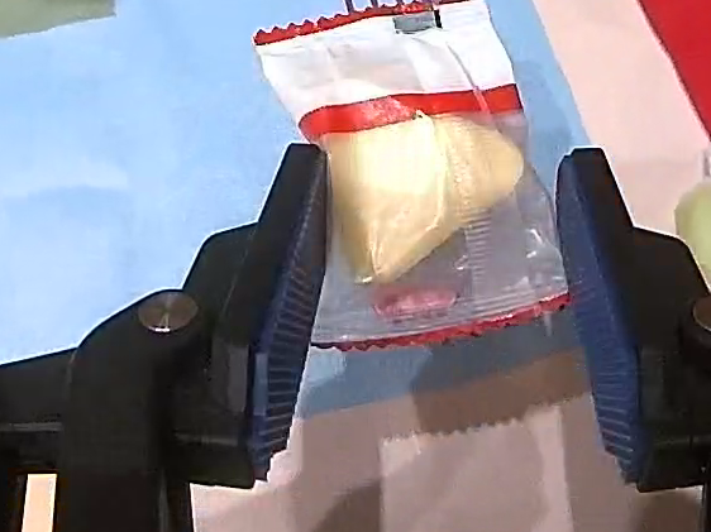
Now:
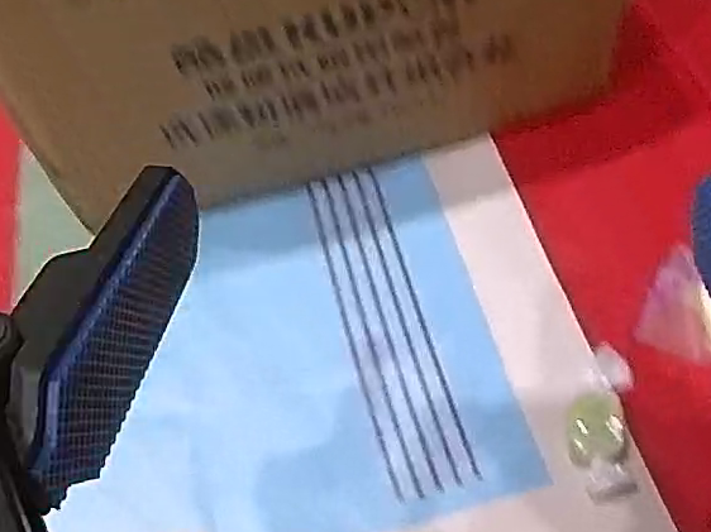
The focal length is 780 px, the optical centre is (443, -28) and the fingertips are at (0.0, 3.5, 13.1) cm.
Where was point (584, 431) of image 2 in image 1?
[701, 238]
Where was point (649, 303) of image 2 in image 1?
out of view
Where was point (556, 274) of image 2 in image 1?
[653, 28]
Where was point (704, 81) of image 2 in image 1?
out of view
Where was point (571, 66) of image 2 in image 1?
out of view
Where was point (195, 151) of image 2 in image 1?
out of view
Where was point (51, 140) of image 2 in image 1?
out of view
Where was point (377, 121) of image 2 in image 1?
out of view
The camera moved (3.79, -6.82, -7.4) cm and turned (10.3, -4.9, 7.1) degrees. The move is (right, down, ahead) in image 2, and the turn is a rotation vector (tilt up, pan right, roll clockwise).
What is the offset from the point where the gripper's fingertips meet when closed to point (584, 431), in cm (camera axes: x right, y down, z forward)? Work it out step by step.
Match in image 1: (701, 238)
Lens distortion: noticeable, but triangulation still works here
Without the rotation = (701, 238) rotated by (-10.3, 4.9, -7.1) degrees = (846, 376)
Disparity in x = 846 − 584 = 262 px
Pixels from centre = 846 − 443 = 403 px
Depth = (focal length × move right − pixels from centre × move ahead) ÷ disparity = (780 × 3.79 − 403 × (-7.4)) ÷ 262 = (2956.2 − (-2982.2)) ÷ 262 = 5938.4 ÷ 262 = 22.7 cm
Right of the camera ≈ 4.7 cm
Down from the camera ≈ 15.5 cm
From the fingertips = (right, down, depth) − fingertips = (4.7, 15.5, 22.7) − (0.0, 3.5, 13.1) = (4.7, 12.0, 9.6) cm
Between the fingers? no
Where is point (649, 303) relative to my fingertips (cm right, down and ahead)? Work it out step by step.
Match in image 1: out of view, so can't triangulate
Depth by eye ≈ 25.3 cm
Right of the camera ≈ 7.3 cm
Down from the camera ≈ 11.8 cm
From the fingertips = (right, down, depth) − fingertips = (7.3, 11.8, 25.3) − (0.0, 3.5, 13.1) = (7.3, 8.3, 12.2) cm
Between the fingers? no
